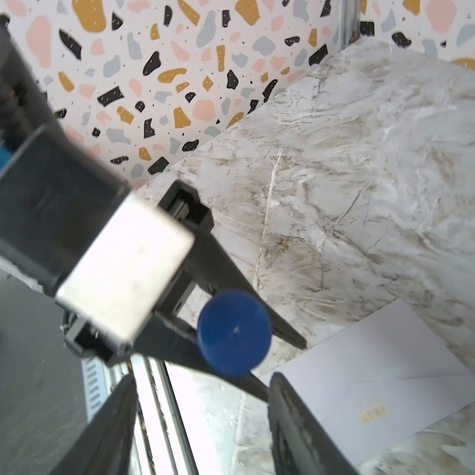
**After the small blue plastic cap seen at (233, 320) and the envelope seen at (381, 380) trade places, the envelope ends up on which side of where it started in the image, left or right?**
left

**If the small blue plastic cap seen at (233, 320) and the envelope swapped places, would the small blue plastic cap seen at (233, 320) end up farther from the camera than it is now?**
yes

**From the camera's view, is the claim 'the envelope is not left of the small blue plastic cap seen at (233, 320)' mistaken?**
no

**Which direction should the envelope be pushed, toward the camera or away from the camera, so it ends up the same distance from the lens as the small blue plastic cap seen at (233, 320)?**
toward the camera

